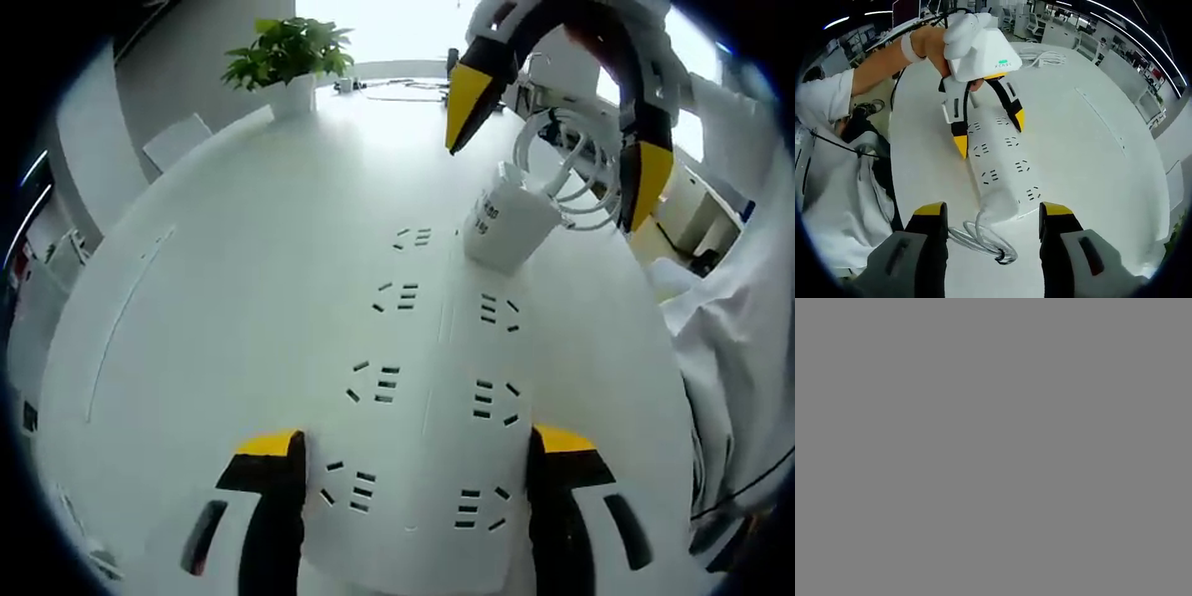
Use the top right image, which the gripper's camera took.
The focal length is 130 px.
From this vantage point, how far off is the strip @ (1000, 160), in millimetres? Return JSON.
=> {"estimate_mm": 197}
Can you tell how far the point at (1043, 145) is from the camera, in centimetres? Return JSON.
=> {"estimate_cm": 24.8}
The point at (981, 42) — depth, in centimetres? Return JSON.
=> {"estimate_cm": 9.0}
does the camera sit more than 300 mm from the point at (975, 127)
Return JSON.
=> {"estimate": false}
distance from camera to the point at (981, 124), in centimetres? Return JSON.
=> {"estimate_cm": 22.5}
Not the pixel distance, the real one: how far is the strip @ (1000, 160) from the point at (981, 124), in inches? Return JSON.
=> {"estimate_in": 2.9}
